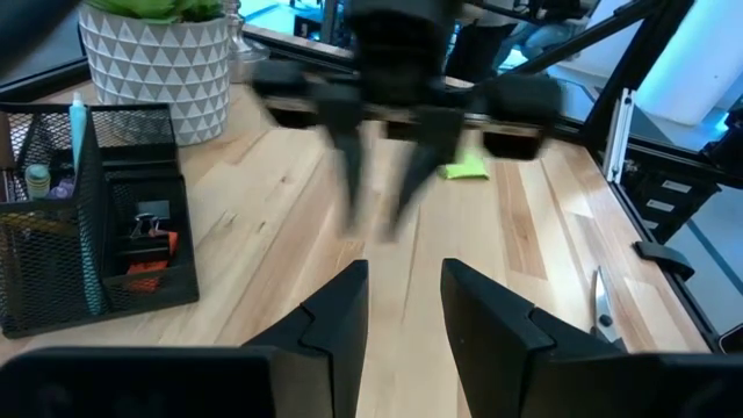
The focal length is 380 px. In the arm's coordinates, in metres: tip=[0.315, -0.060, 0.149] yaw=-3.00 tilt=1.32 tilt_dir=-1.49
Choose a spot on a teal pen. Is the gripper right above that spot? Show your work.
Teal pen: at (79, 128)
Where the gripper would land: below the picture
Gap right in the picture ≈ -0.186 m
Gap up in the picture ≈ 0.141 m
Picture right, in the arm's axes = (cos(yaw), sin(yaw)) = (cos(-3.00), sin(-3.00)) = (-0.990, -0.141)
Picture up, in the arm's axes = (-sin(yaw), cos(yaw)) = (0.141, -0.990)
Move = gap right · picture right + gap up · picture up = -0.186 · (-0.990, -0.141) + 0.141 · (0.141, -0.990) = (0.204, -0.113) m
Target = tip + move = (0.315, -0.060) + (0.204, -0.113) = (0.519, -0.173) m
Distance to move = √(0.204² + (-0.113)²) = 0.233 m
Lined up (within 0.02 m)? 0.233 ≥ 0.02, so no
